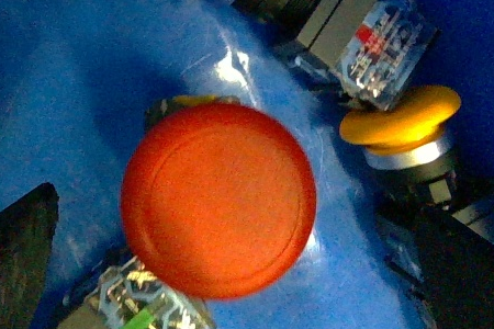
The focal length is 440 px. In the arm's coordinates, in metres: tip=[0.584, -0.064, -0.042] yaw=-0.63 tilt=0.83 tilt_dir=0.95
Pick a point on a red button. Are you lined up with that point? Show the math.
Red button: pixel (219, 197)
Going straight down, the gripper lands at: (235, 202)
Error right in the image ≈ -0.005 m
Error up in the image ≈ -0.001 m
Image right, in the arm's axes = (cos(yaw), sin(yaw)) = (cos(-0.63), sin(-0.63)) = (0.808, -0.589)
Image up, in the arm's axes = (-sin(yaw), cos(yaw)) = (0.589, 0.808)
Move = error right · image right + error up · image up = -0.005 · (0.808, -0.589) + (-0.001) · (0.589, 0.808) = (-0.005, 0.002) m
New position = tip + move = (0.584, -0.064) + (-0.005, 0.002) = (0.579, -0.062) m
Distance to move = √((-0.005)² + 0.002²) = 0.005 m
Lined up (within 0.02 m)? 0.005 < 0.02, so yes
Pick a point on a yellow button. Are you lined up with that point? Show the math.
Yellow button: pixel (401, 116)
Going straight down, the gripper lands at: (235, 202)
Error right in the image ≈ 0.053 m
Error up in the image ≈ 0.029 m
Image right, in the arm's axes = (cos(yaw), sin(yaw)) = (cos(-0.63), sin(-0.63)) = (0.808, -0.589)
Image up, in the arm's axes = (-sin(yaw), cos(yaw)) = (0.589, 0.808)
Move = error right · image right + error up · image up = 0.053 · (0.808, -0.589) + 0.029 · (0.589, 0.808) = (0.060, -0.008) m
New position = tip + move = (0.584, -0.064) + (0.060, -0.008) = (0.644, -0.072) m
Distance to move = √(0.060² + (-0.008)²) = 0.061 m
Lined up (within 0.02 m)? 0.061 ≥ 0.02, so no
